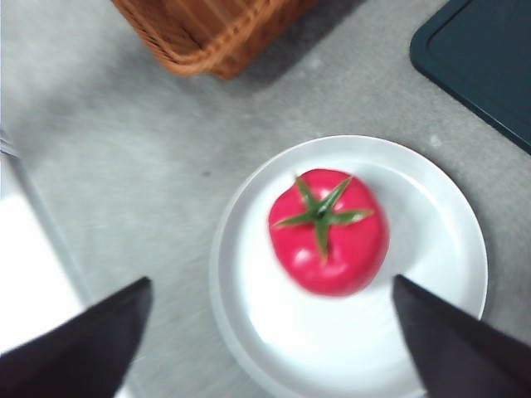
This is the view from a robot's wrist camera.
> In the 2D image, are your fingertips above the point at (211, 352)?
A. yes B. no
A
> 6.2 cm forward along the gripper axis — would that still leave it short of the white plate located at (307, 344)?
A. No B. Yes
B
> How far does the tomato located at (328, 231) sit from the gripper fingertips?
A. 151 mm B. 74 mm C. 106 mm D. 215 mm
C
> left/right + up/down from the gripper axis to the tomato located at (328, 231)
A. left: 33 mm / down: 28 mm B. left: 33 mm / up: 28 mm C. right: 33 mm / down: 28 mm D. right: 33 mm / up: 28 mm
C
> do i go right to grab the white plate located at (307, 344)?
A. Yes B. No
A
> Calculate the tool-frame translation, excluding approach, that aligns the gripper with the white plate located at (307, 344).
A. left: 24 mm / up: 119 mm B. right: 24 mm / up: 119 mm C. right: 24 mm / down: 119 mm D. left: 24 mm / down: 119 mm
C
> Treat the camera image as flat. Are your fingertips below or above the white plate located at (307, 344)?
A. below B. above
B
